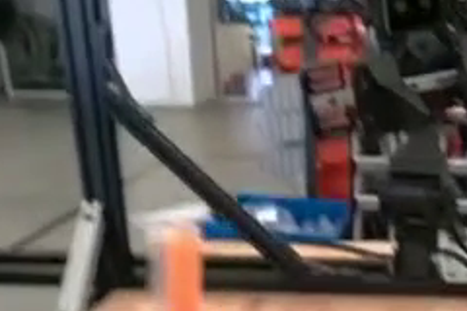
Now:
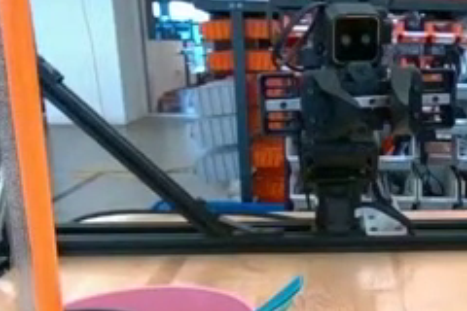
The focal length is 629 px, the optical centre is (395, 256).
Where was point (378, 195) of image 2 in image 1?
[455, 237]
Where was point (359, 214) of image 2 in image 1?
[436, 260]
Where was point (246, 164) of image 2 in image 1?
[311, 161]
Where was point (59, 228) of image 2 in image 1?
[144, 258]
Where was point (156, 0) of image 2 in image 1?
out of view
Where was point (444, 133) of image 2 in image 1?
out of view
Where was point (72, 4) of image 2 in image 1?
out of view
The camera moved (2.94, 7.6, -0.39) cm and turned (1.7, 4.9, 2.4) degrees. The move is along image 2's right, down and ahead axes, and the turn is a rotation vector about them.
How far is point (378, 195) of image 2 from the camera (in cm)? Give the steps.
Same point in image 1: (455, 237)
Lens distortion: small
With the camera's turn undone = (455, 237) rotated by (-1.7, -4.9, -2.4) degrees = (401, 254)
Shift in y = 254 - 195 = 59 px
Pixels from centre = 254 - 256 = -2 px
Depth = (focal length * move down - pixels from centre * move ahead) / shift = (629 * 7.6 - (-2) * (-0.39)) / 59 = (4780.4 - 0.78) / 59 = 4779.62 / 59 = 81.0 cm
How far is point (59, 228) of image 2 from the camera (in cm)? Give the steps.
Same point in image 1: (144, 258)
Lens distortion: small
With the camera's turn undone = (144, 258) rotated by (-1.7, -4.9, -2.4) degrees = (80, 289)
Shift in y = 289 - 228 = 61 px
Pixels from centre = 289 - 256 = 33 px
Depth = (focal length * move down - pixels from centre * move ahead) / shift = (629 * 7.6 - 33 * (-0.39)) / 61 = (4780.4 - (-12.87)) / 61 = 4793.27 / 61 = 78.6 cm
